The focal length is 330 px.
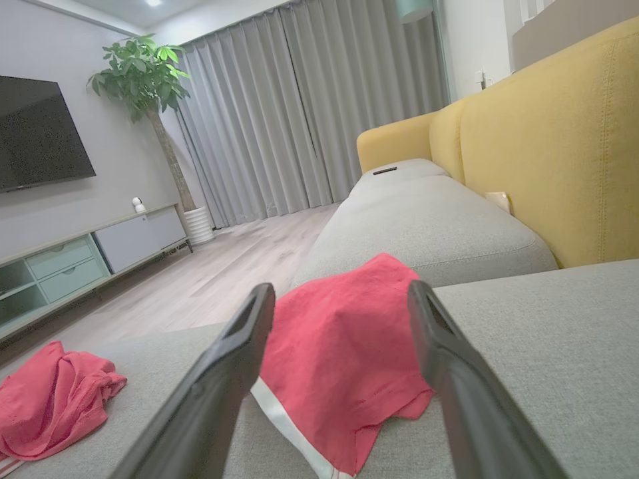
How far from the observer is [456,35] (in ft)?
8.371

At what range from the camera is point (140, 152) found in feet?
11.235

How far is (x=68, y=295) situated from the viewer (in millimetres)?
2052

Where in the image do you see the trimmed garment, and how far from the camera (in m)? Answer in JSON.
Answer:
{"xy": [336, 352], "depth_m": 0.229}

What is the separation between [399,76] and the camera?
3.470 meters

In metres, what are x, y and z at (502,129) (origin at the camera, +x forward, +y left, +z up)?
(0.898, -0.503, 0.303)

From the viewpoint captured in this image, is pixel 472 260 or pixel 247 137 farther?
pixel 247 137

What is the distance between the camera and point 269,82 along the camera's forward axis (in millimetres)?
3754

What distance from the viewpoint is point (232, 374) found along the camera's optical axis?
0.247 ft

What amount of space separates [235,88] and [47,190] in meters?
2.189

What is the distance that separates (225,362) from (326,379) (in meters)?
0.161

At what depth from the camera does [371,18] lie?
3.386m

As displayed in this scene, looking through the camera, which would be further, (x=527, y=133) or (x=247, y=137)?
(x=247, y=137)

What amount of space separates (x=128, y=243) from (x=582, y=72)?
2774 millimetres

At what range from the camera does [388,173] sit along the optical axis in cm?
203.3

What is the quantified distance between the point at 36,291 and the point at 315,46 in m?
3.247

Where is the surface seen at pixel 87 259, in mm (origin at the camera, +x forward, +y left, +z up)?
(2225, 1534, -132)
